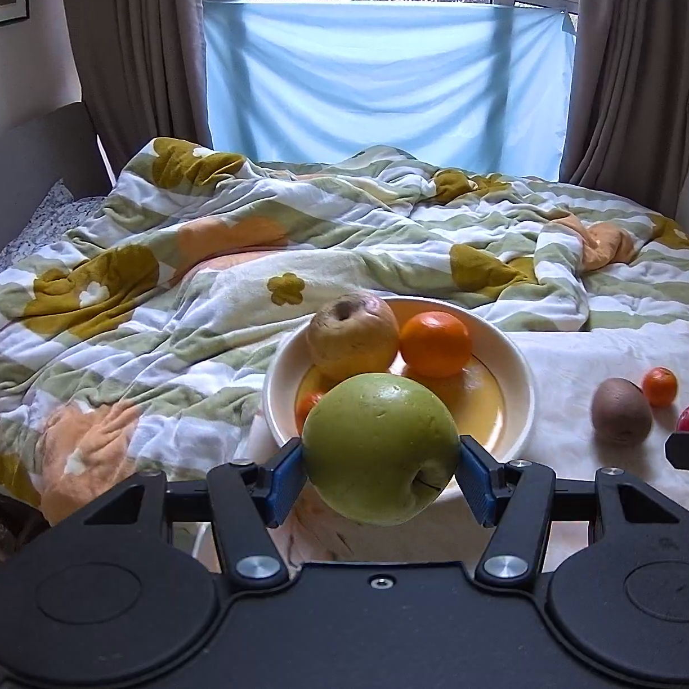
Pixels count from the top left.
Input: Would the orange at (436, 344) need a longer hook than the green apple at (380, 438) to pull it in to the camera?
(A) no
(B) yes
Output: (B)
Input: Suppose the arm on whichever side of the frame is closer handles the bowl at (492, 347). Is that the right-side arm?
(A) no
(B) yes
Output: (B)
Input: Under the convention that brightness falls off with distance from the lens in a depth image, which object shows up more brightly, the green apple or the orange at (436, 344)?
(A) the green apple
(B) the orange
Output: (A)
